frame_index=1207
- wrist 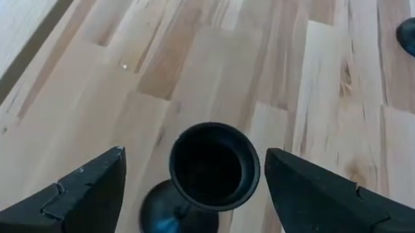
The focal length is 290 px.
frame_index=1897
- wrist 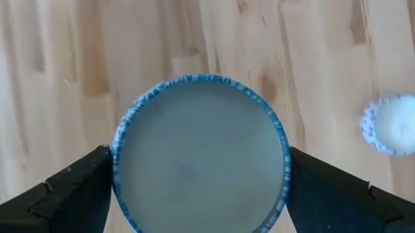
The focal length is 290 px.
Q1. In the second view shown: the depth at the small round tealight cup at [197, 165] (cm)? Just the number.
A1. 9.9

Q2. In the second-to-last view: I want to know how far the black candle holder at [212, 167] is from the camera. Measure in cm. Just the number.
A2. 12.1

